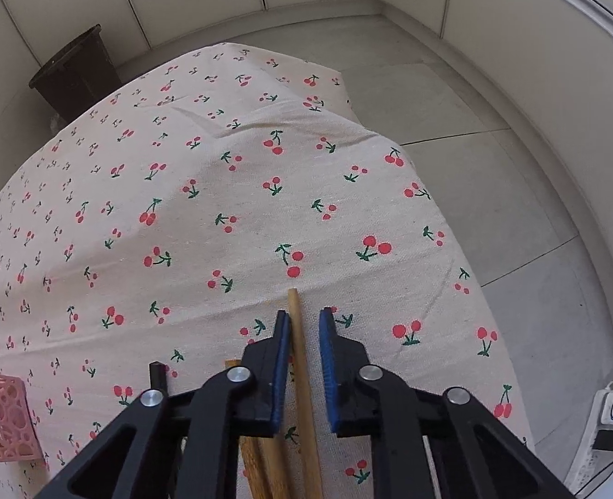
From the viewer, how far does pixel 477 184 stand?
45.1 centimetres

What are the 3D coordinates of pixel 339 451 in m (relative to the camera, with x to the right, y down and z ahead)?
(0.015, 0.088, 0.101)

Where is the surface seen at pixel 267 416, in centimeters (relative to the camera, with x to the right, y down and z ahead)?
(-1.0, 4.4, 6.5)

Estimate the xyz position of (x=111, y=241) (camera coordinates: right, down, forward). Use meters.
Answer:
(-0.121, -0.005, 0.146)

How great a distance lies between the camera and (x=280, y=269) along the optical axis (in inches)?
5.43

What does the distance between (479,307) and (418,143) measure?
1.523 ft

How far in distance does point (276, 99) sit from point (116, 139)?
14.3 cm

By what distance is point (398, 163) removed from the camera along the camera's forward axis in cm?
16.2

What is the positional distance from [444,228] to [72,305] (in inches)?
9.28

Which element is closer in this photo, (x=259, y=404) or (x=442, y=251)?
(x=259, y=404)

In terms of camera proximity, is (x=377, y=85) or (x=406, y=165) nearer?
(x=406, y=165)

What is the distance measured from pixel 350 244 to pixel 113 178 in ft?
0.566

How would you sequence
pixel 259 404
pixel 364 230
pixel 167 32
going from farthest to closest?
pixel 167 32, pixel 364 230, pixel 259 404

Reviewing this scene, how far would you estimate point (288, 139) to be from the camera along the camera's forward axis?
16.9 cm

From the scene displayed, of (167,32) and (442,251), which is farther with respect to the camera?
(167,32)

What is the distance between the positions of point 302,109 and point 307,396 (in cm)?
16.8

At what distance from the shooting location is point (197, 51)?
0.238 meters

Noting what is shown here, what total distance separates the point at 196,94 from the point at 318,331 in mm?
206

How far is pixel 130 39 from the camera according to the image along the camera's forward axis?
597 millimetres

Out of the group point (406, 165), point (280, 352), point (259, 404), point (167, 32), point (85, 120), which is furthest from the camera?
point (167, 32)

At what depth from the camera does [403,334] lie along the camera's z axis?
4.71 inches

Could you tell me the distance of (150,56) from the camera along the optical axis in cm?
69.8

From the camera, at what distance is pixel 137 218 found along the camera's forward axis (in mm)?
149
